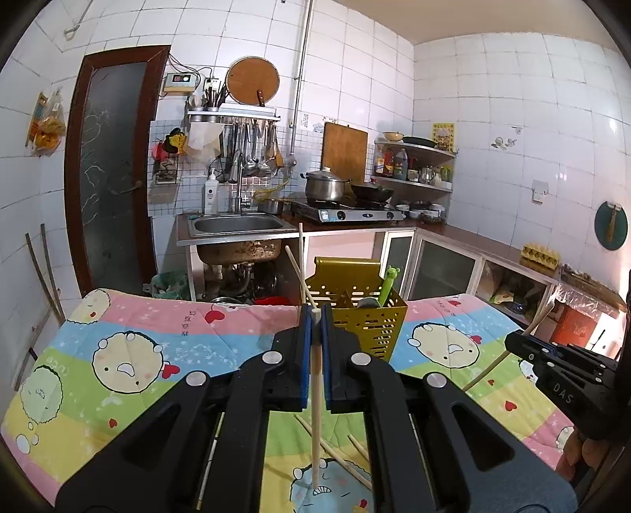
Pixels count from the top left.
measured depth of the surface at (x=499, y=386): 0.28 metres
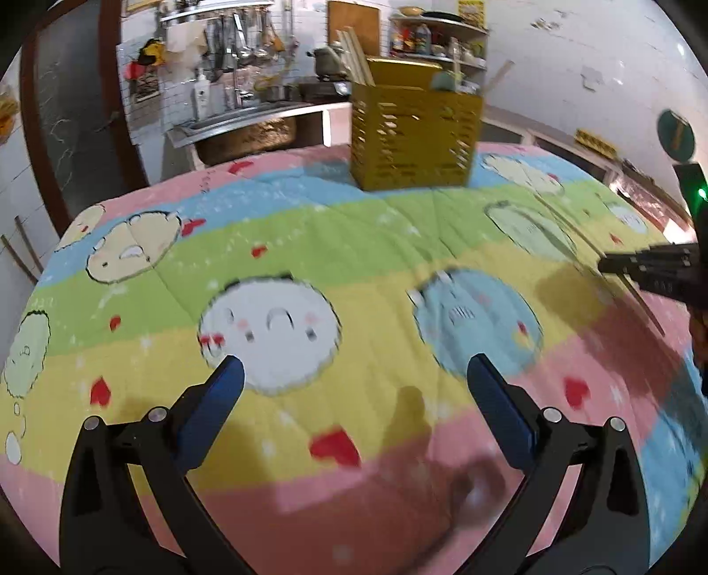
measured depth of the surface at (x=249, y=405): 0.13 metres
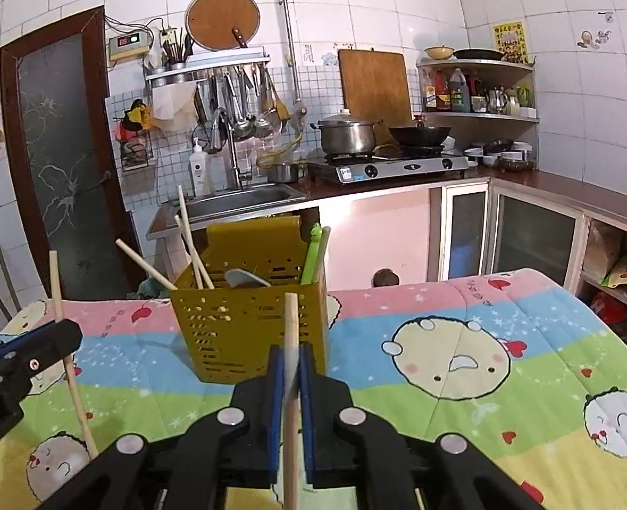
measured depth of the surface at (x=130, y=481): 0.04 metres
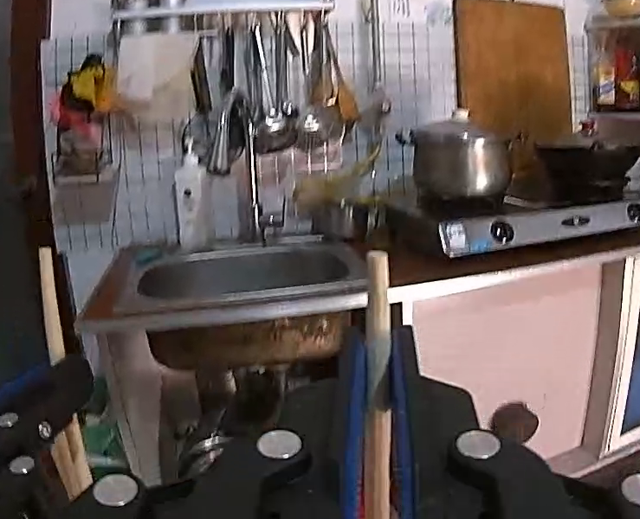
measured depth of the surface at (x=56, y=191): 1.35 metres
